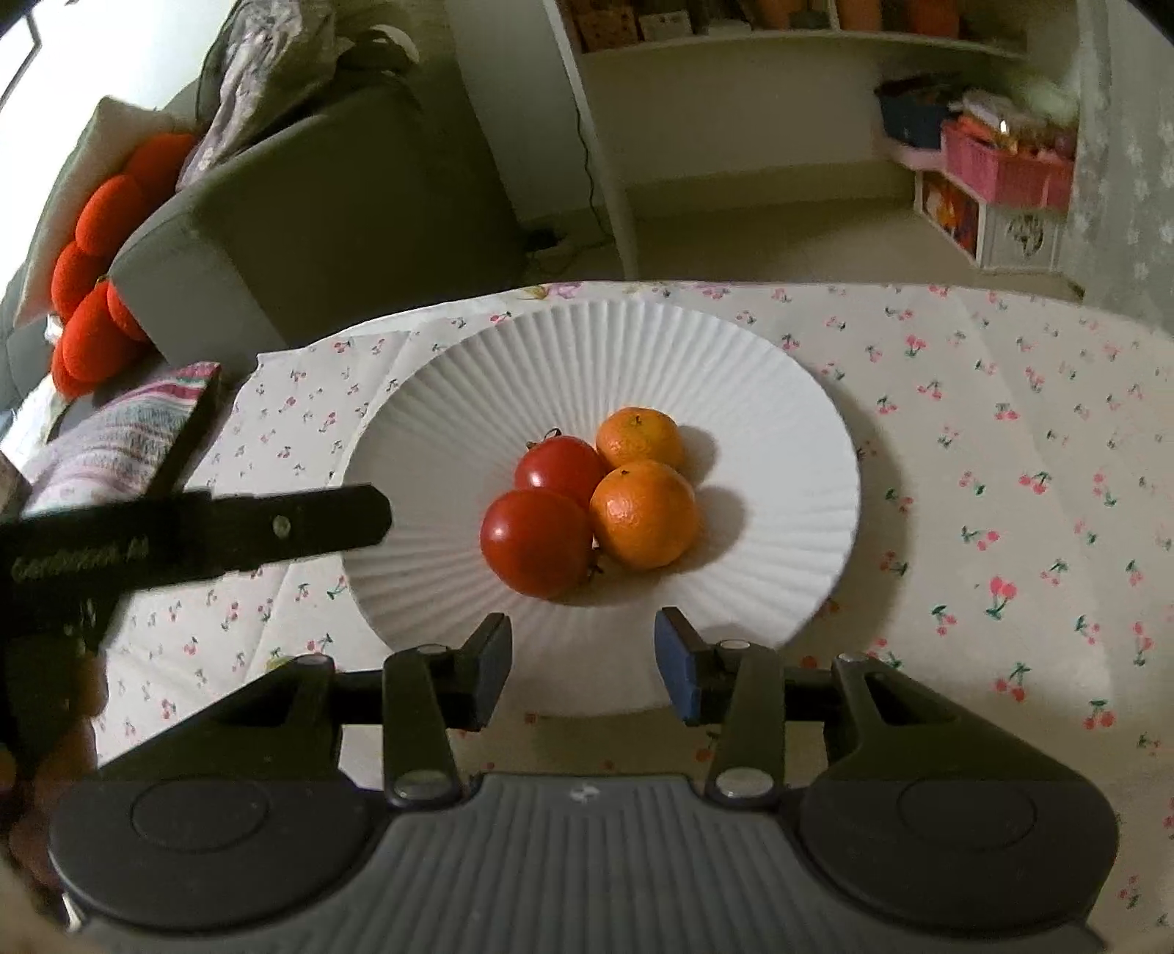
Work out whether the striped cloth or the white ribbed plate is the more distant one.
The striped cloth is further away.

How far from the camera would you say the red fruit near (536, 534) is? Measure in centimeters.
The red fruit near (536, 534) sits about 18.8 cm away.

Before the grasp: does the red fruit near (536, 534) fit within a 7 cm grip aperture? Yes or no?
Yes

